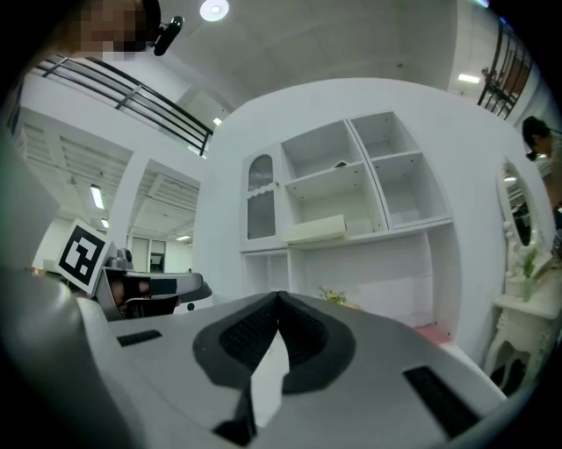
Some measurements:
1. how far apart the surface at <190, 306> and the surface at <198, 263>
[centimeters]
roughly 71.8 centimeters
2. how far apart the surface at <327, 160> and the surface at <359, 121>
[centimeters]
roughly 31.7 centimeters
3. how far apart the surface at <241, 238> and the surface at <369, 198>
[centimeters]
roughly 67.8 centimeters
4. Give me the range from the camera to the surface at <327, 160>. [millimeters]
roughly 807 millimeters
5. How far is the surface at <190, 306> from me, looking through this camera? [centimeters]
roughly 65.3 centimeters
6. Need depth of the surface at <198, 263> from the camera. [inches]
roughly 50.5 inches
